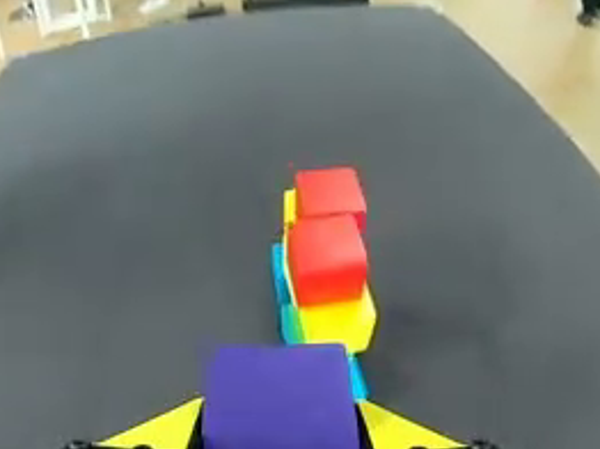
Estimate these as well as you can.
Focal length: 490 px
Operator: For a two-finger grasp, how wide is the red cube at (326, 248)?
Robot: Looks like 3.3 cm.
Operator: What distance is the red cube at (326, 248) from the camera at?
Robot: Close to 20.9 cm.
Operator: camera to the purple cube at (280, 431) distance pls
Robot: Looks like 8.4 cm.
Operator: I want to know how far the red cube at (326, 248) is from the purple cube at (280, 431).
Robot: approx 12.9 cm
